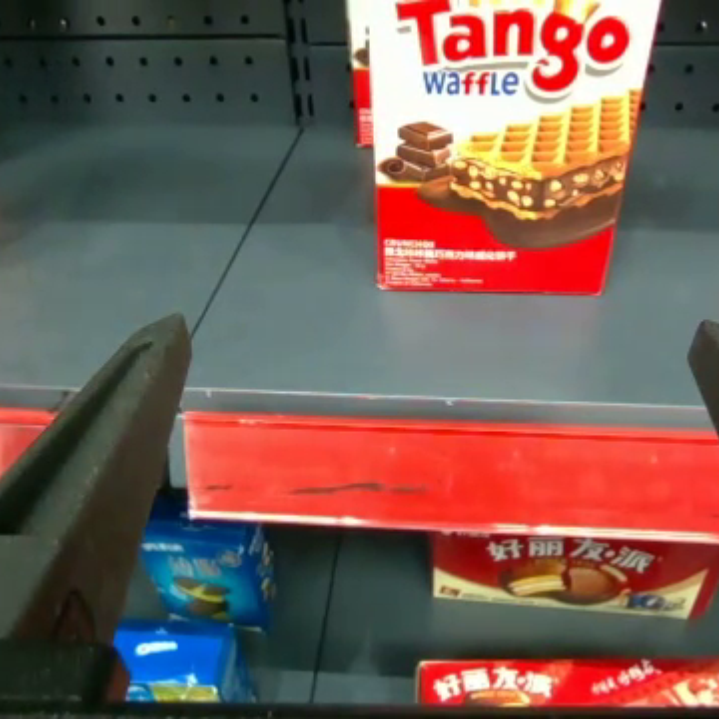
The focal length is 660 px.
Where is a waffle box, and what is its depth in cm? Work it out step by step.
Position in the image: (506, 76)
Opposite edges: (376, 147), (632, 147)
Span in the image = 632 - 376 = 256 px
Real span ~ 9.5 cm
Depth = focal length * real span / span in the image = 660 * 9.5 / 256 = 24.5 cm
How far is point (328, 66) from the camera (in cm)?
45.4
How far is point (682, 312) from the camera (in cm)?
27.1
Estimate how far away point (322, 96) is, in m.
0.458
